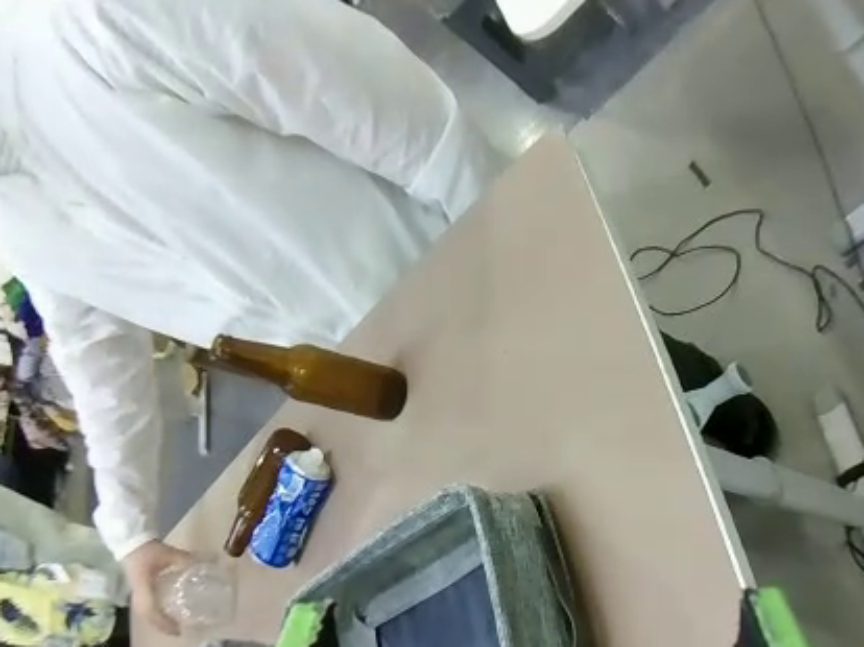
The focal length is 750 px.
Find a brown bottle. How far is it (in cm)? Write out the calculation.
Position in the image: (318, 376)
Opposite edges: (302, 399), (315, 346)
Size in the image = sqrt((315 - 302)^2 + (399 - 346)^2) = 55 px
Physical size ≈ 5.0 cm
Depth = focal length * physical size / size in the image = 750 * 5.0 / 55 = 68.2 cm
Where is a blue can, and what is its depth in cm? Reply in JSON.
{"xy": [303, 485], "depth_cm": 77.1}
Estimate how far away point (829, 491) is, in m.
1.172
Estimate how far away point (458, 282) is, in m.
0.709
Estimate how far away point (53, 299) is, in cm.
76.4
